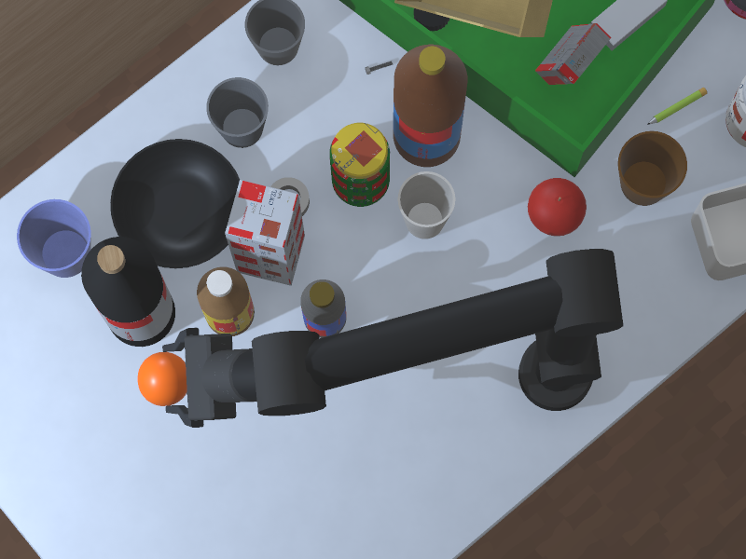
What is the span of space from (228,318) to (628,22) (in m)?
0.66

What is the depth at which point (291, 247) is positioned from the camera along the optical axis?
258.8 centimetres

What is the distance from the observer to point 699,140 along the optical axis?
2748mm

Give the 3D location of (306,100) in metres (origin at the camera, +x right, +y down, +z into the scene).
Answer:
(-0.087, -0.234, 2.763)

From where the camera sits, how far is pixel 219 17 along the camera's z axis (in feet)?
11.79

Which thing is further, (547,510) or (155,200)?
(547,510)

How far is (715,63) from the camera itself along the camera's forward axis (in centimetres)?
277.1

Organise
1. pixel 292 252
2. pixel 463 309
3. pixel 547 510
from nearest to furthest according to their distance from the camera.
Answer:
pixel 463 309 < pixel 292 252 < pixel 547 510

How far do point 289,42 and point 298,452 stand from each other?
0.54 m

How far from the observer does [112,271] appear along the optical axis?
7.873 ft

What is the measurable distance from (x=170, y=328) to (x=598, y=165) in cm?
59.0

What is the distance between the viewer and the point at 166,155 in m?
2.73

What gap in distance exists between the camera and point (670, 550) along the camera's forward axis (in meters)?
3.40

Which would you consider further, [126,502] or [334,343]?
[126,502]

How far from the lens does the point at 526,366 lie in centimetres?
265.0

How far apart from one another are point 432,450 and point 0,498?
1.785 ft

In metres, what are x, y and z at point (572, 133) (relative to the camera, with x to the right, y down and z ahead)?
(0.258, -0.189, 2.748)

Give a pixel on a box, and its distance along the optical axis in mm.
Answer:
(627,18), 2758 mm
